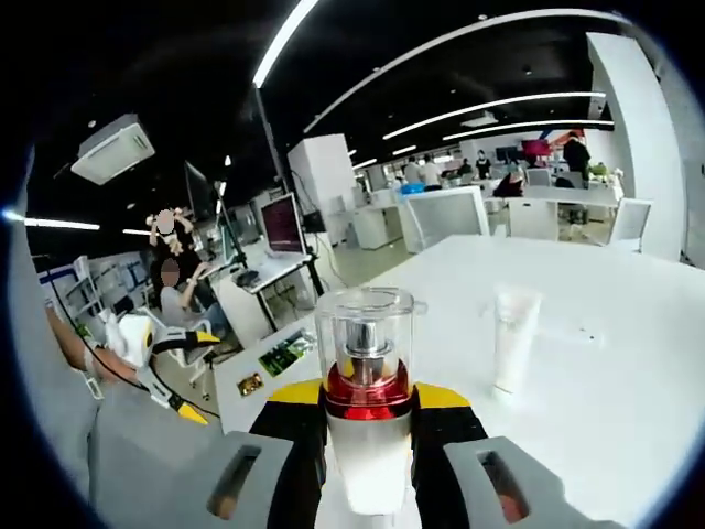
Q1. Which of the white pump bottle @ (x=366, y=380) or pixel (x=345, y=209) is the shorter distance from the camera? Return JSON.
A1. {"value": "white pump bottle @ (x=366, y=380)"}

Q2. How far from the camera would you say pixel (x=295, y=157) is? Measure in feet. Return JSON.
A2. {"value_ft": 14.7}

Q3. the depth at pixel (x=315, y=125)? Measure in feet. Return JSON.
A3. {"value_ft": 12.6}

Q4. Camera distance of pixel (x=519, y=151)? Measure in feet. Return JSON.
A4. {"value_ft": 11.9}

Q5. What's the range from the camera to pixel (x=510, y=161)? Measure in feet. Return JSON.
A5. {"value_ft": 13.3}

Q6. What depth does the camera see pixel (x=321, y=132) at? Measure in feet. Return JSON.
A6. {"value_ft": 14.2}

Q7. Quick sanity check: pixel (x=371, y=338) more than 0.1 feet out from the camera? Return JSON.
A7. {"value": true}

